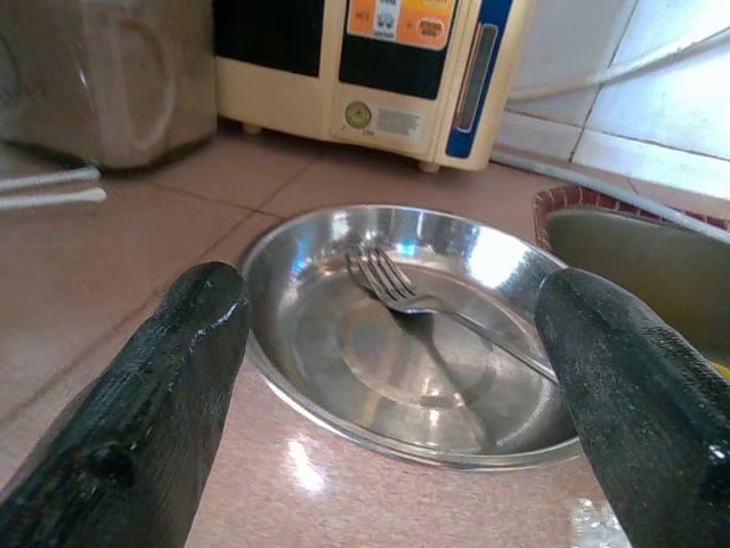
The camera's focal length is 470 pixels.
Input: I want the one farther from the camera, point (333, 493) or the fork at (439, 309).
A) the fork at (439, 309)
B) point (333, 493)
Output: A
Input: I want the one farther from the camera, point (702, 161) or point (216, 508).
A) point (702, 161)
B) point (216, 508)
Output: A
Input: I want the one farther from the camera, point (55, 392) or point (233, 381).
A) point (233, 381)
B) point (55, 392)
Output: B
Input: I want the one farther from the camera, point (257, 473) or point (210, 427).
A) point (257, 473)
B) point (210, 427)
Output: A
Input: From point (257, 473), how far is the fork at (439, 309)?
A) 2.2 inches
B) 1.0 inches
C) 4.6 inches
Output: C
